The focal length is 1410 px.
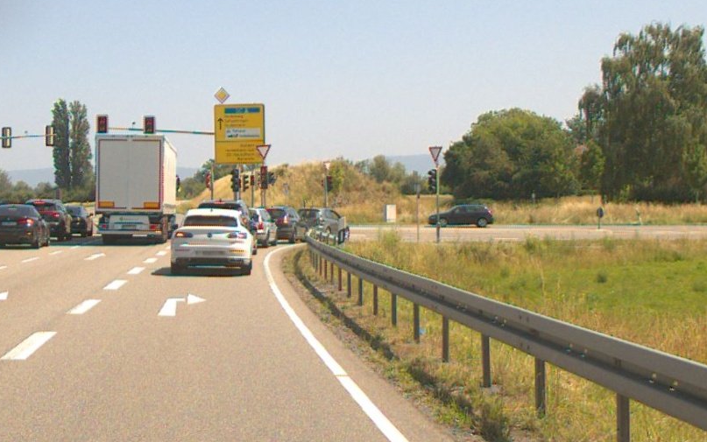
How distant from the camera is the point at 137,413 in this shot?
10429 millimetres

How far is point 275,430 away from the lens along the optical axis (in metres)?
9.91

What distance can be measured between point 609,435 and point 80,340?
786 cm

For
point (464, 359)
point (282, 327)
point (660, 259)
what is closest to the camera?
point (464, 359)

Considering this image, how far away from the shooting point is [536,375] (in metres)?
12.8

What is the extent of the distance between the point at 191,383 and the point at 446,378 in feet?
7.61

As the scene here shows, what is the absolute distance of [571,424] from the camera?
1023 centimetres

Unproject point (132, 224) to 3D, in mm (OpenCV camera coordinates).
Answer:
(-8262, 122, 52449)

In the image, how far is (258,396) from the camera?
37.6 ft

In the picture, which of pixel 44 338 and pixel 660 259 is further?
pixel 660 259

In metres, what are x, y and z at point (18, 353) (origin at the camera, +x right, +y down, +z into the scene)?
(-3.43, 1.30, 14.30)

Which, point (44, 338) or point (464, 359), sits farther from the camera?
point (44, 338)

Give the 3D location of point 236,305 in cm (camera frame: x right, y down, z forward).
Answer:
(-185, 126, 2221)

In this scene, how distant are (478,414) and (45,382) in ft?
12.9

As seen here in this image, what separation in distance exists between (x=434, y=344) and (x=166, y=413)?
599 cm

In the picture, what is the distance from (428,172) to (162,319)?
51.4 metres

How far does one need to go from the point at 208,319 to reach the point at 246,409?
333 inches

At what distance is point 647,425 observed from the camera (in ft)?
34.3

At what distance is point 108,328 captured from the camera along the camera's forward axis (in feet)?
56.8

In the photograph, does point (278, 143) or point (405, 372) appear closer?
point (405, 372)

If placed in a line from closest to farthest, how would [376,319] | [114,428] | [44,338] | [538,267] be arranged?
[114,428], [44,338], [376,319], [538,267]

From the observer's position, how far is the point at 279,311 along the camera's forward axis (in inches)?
823

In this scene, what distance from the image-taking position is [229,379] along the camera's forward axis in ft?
41.3
